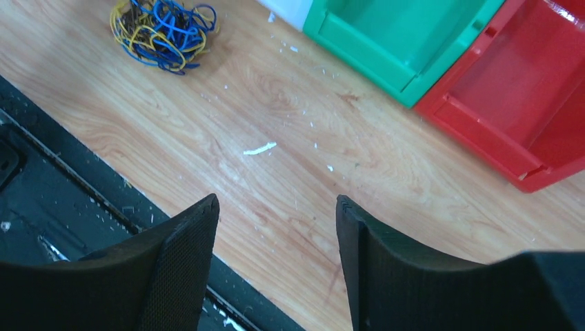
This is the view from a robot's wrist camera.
- gripper to the red bin @ x=524, y=103: go left or go right?
- Pretty sure it's right.
- tool tip to the green bin @ x=400, y=42, distance please
- My estimate: 22.8 cm.
- Give the along-axis distance from the fingertip plane to the red bin @ x=524, y=103.
- About 14.0 cm.
